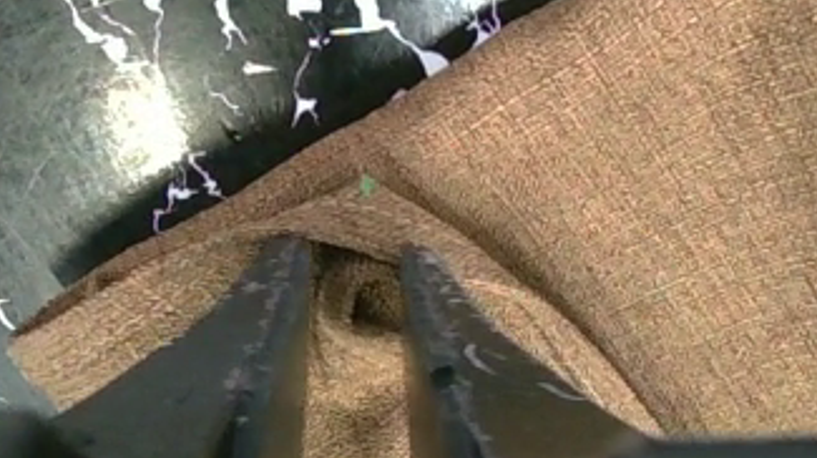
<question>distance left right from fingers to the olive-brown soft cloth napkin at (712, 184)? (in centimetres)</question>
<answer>right by 5.9 cm</answer>
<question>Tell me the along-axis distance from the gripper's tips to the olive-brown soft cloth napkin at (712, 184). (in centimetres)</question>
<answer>2.0 cm</answer>
